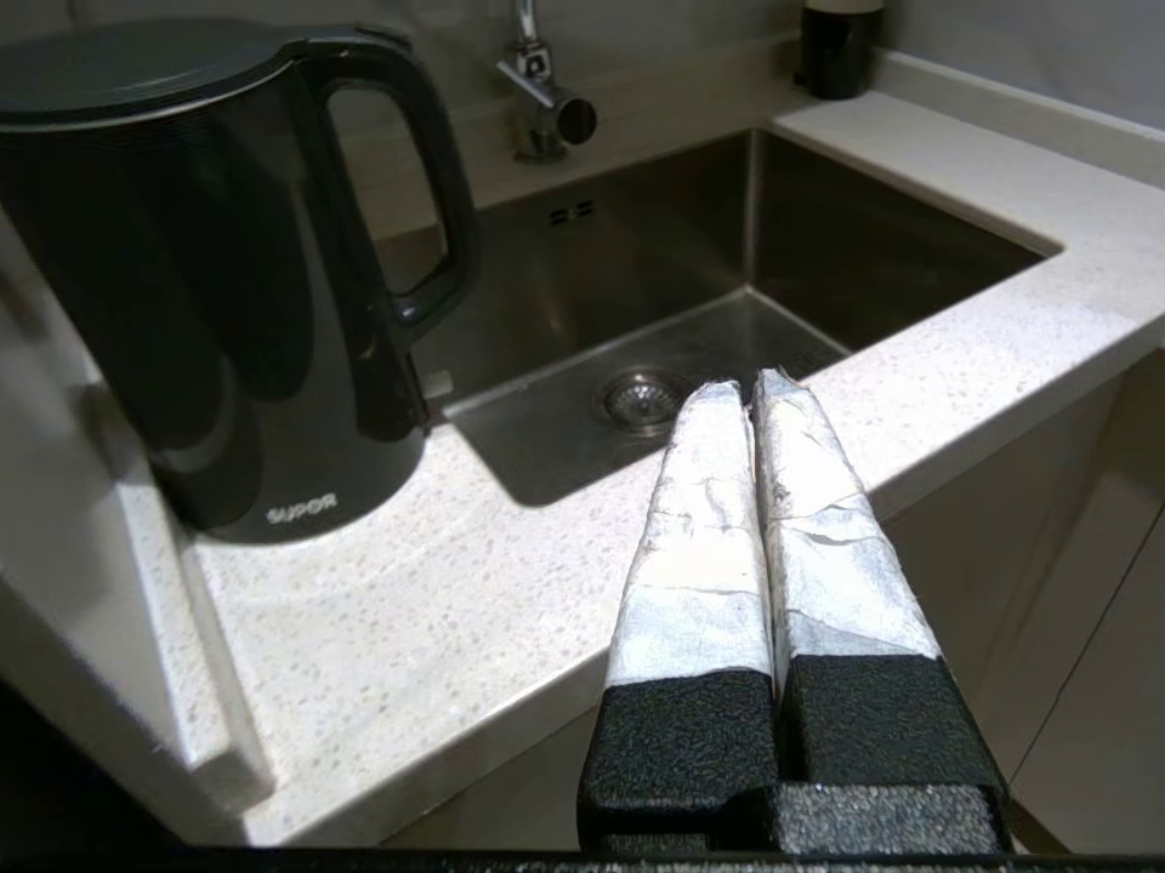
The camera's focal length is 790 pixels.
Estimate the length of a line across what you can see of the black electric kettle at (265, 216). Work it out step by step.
Actual size ≈ 19.2 cm
Opposite edges: (85, 343), (437, 97)
Size in the image = √((437 − 85)² + (343 − 97)²) = 429 px
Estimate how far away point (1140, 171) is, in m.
0.746
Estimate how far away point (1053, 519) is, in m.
0.763
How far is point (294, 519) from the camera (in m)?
0.414
